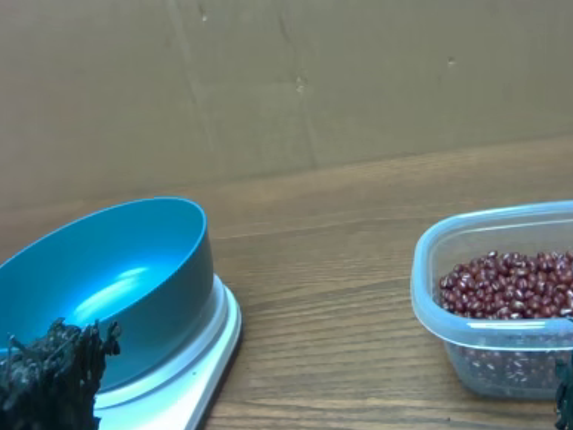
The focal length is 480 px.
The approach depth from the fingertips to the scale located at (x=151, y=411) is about 14 centimeters.
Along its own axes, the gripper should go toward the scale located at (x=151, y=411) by 12 centimeters left and 19 centimeters down.
